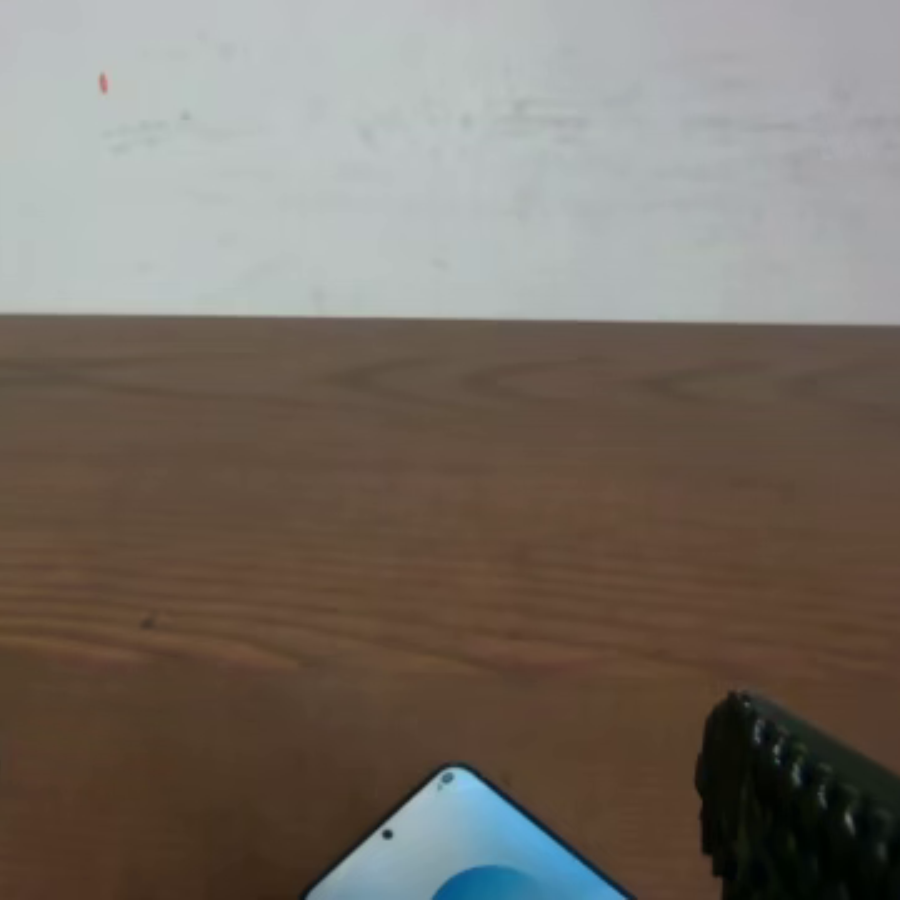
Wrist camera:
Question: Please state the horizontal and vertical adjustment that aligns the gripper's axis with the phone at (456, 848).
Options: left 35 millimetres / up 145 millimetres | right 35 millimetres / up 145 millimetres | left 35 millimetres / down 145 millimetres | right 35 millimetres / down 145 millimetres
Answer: right 35 millimetres / down 145 millimetres

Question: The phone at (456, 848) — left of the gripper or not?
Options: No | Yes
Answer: No

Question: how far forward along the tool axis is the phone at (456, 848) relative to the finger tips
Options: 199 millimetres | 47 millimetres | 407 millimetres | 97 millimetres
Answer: 97 millimetres

